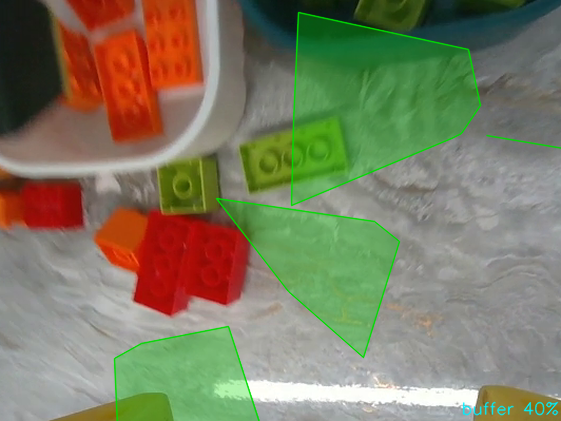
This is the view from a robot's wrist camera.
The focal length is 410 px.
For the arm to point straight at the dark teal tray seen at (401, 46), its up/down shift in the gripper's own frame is 7.7 cm up.
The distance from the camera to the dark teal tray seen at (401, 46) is 17.9 cm.
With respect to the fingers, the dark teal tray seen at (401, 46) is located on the right.
